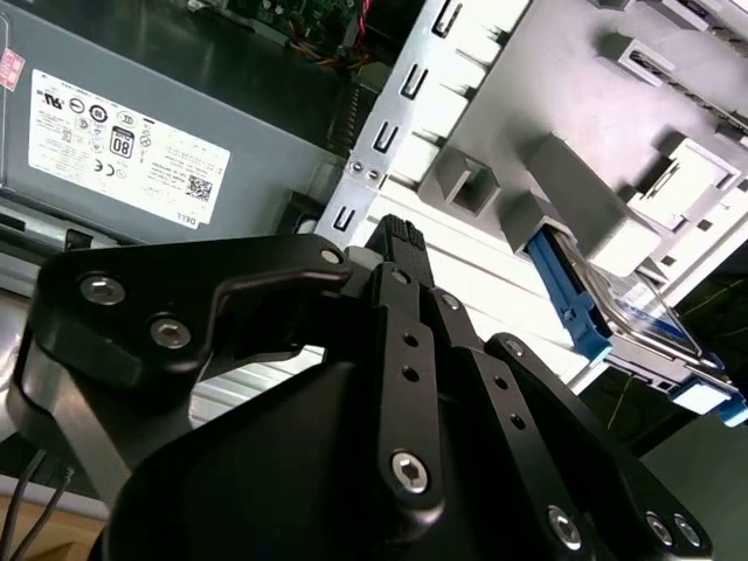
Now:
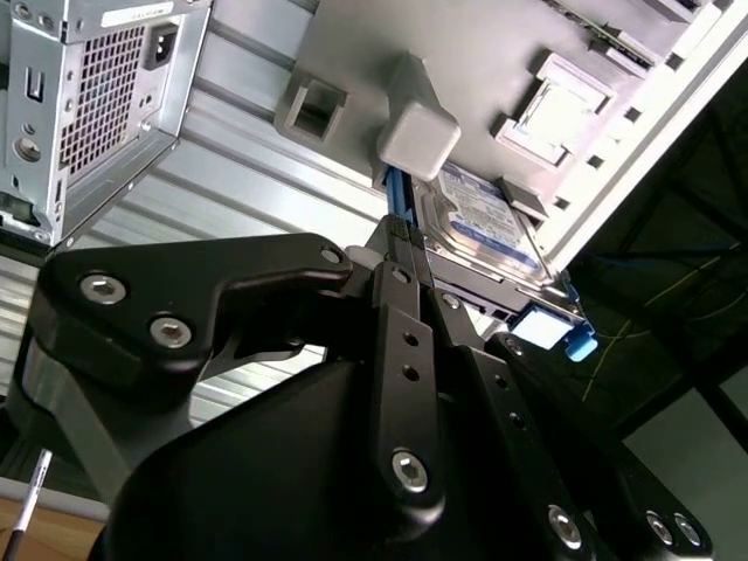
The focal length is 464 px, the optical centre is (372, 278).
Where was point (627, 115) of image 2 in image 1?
[739, 185]
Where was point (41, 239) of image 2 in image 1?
hidden
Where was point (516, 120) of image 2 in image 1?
[643, 193]
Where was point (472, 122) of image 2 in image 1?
hidden
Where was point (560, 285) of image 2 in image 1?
[708, 356]
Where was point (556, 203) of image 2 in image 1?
[663, 260]
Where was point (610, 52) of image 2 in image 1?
[743, 139]
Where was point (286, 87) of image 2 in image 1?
[437, 162]
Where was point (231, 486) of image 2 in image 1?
on the gripper
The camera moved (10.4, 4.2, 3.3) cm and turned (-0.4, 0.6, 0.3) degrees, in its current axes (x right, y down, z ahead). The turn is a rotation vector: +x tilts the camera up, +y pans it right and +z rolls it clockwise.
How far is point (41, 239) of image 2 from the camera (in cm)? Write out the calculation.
Same point in image 1: hidden, so can't triangulate
Depth: about 20.1 cm
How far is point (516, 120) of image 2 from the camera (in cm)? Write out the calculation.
Same point in image 1: (643, 193)
Lens distortion: small
Without the rotation = (643, 193) rotated by (0.4, -0.6, -0.3) degrees = (636, 189)
Parallax in x = 636 - 516 = 120 px
Pixels from centre = 636 - 372 = 264 px
Depth = (focal length * move right - pixels from centre * move ahead) / parallax = (464 * 10.4 - 264 * 3.3) / 120 = (4825.6 - 871.2) / 120 = 3954.4 / 120 = 33.0 cm
